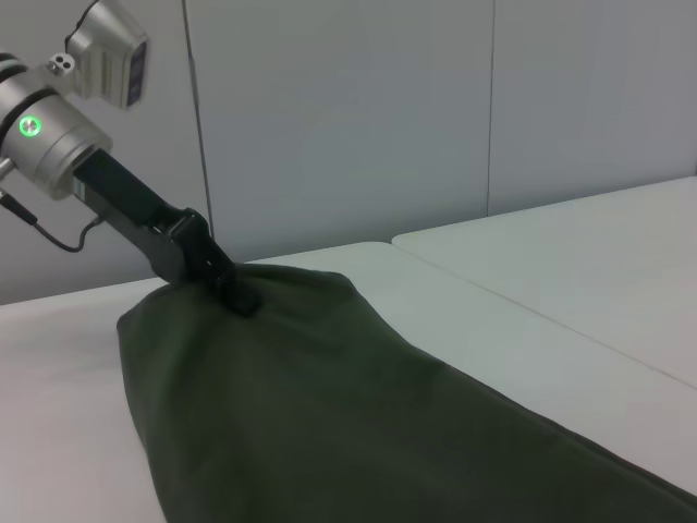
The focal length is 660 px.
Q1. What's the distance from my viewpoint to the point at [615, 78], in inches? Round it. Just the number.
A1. 38

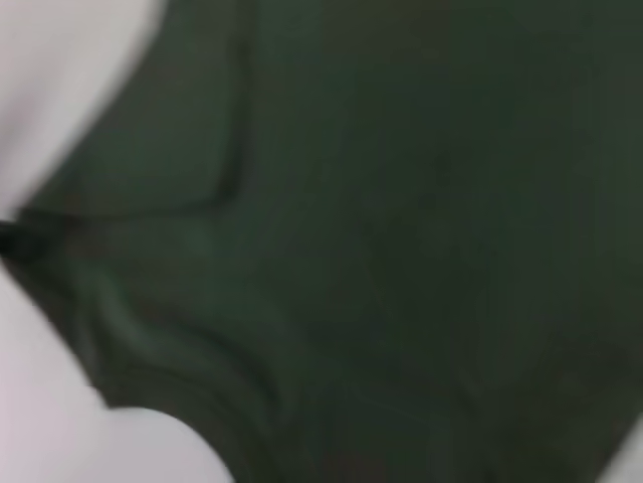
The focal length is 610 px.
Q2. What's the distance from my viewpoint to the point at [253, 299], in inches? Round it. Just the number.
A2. 16

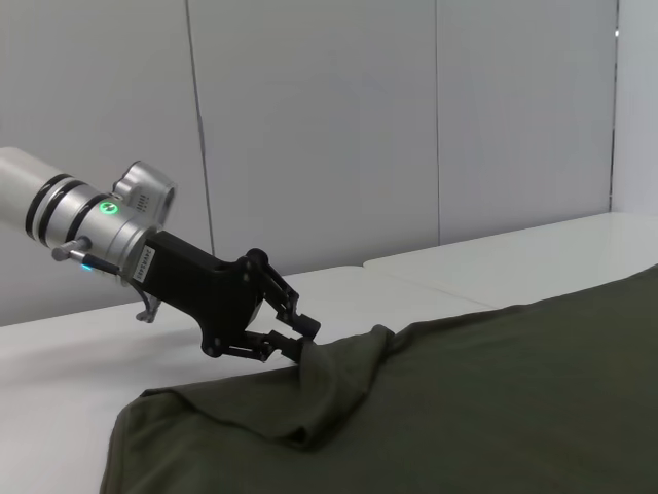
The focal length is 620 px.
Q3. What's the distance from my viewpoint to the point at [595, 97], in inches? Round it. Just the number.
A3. 46

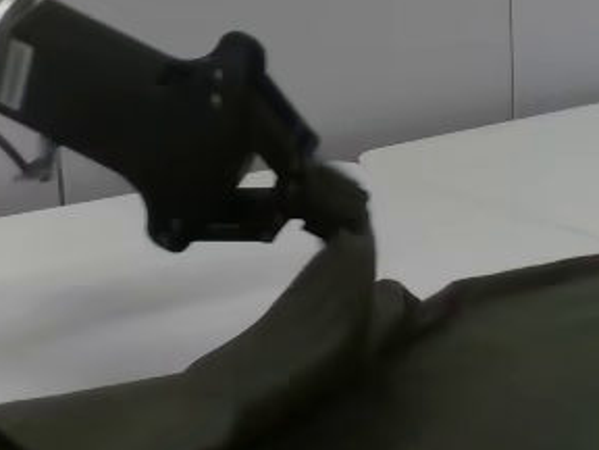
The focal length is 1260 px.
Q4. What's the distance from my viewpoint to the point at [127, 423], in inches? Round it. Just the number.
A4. 20

